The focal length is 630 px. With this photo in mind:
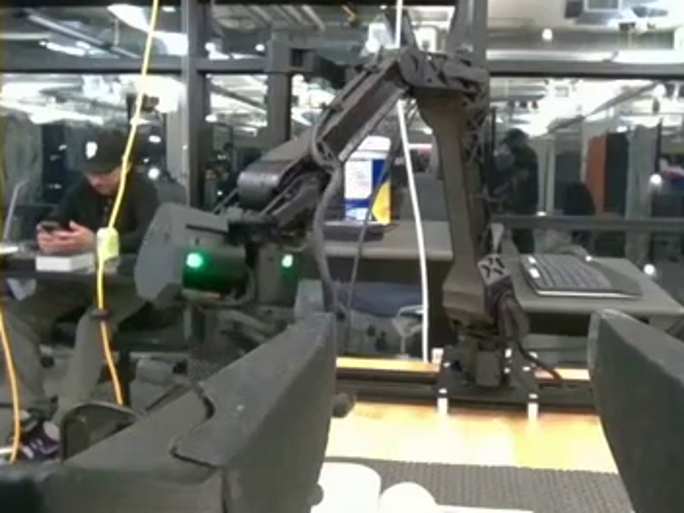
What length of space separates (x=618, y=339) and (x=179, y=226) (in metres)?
0.433

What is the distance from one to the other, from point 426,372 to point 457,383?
0.070m

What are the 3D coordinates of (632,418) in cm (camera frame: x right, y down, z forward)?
(4.0, 2.2, 8.3)

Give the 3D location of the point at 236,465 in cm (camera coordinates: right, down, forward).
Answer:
(-1.0, 2.1, 6.4)

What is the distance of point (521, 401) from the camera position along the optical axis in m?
0.783

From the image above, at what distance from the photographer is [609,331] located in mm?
91

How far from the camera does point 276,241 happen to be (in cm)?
52.2

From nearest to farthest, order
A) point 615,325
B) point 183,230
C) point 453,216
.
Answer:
point 615,325, point 183,230, point 453,216

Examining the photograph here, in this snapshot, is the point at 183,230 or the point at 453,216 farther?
the point at 453,216

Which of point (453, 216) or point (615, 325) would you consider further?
point (453, 216)

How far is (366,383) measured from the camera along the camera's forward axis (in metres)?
0.823

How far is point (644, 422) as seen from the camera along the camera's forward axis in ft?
0.262

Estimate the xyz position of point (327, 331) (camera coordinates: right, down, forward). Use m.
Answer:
(-0.002, 0.012, 0.100)

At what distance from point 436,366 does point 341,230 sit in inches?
20.93

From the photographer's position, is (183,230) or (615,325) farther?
(183,230)

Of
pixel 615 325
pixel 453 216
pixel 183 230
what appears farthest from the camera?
pixel 453 216

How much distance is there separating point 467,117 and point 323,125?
7.49 inches

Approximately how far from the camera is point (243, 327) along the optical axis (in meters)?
0.493

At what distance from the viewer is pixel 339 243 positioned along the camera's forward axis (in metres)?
1.238

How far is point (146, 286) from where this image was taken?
0.513m

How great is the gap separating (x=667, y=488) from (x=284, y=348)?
5.3cm

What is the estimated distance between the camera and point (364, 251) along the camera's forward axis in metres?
1.200

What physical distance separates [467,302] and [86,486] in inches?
27.97
